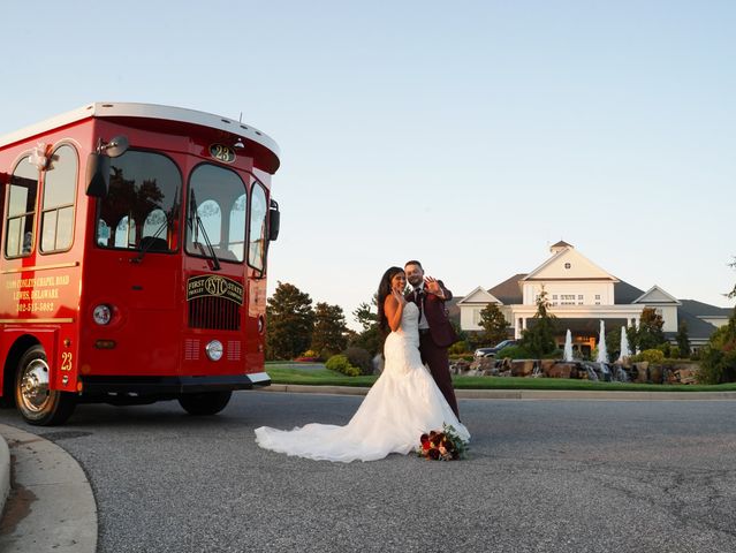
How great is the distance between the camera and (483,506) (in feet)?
14.8

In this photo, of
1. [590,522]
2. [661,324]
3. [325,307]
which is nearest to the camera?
[590,522]

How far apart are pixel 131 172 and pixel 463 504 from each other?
207 inches

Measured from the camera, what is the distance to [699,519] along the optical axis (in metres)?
4.25

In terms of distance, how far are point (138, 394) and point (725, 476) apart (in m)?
5.58

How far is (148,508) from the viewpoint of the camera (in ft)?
14.4

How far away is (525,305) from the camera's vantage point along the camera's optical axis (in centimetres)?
5679

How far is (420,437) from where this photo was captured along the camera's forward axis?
21.1ft

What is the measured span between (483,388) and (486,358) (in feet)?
46.3

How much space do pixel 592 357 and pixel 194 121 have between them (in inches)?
1481

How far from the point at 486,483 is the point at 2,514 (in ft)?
10.5

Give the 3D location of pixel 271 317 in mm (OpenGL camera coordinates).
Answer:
(-5335, -2256, -39246)

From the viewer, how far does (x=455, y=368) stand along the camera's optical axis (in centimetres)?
2883

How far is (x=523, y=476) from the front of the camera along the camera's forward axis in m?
5.53

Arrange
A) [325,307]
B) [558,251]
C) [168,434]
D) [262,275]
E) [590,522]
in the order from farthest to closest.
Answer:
[558,251], [325,307], [262,275], [168,434], [590,522]

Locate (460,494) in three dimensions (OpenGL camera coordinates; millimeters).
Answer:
(628, -1488, -4852)

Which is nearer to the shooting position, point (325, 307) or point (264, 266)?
point (264, 266)

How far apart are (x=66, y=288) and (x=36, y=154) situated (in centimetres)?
181

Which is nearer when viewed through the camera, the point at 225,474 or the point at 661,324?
the point at 225,474

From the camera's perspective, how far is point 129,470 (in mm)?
5541

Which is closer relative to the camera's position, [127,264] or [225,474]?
[225,474]

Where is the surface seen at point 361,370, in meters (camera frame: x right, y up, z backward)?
(-0.21, -2.90, -21.97)

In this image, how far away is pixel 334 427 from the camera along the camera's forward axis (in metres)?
7.44
